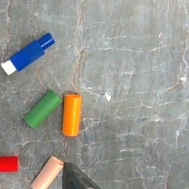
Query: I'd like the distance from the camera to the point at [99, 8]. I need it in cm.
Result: 25.3
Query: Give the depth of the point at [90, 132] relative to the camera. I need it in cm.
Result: 26.7
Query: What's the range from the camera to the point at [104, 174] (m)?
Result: 0.276
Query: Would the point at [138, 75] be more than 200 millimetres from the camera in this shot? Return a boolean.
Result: true
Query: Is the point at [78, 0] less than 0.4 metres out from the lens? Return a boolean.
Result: true
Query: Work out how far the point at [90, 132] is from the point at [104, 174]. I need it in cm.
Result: 3.8
